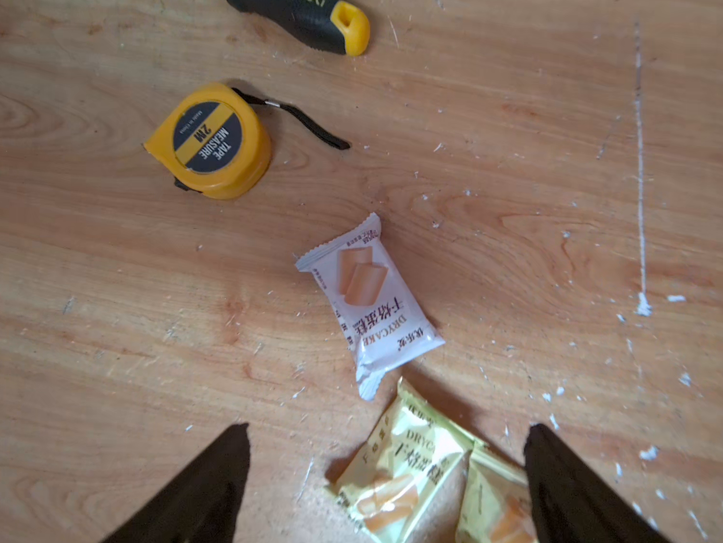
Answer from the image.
How far does the camera sit from the spot at pixel (128,340)? I need it in meters. Digits only.
=> 0.205
For this image, is the camera closer to the table at (67,326) or not, when compared with the white packet at (368,300)? Reply YES or NO.
=> NO
Say the depth of the spot at pixel (214,396). I need it in meters. Digits only.
=> 0.198
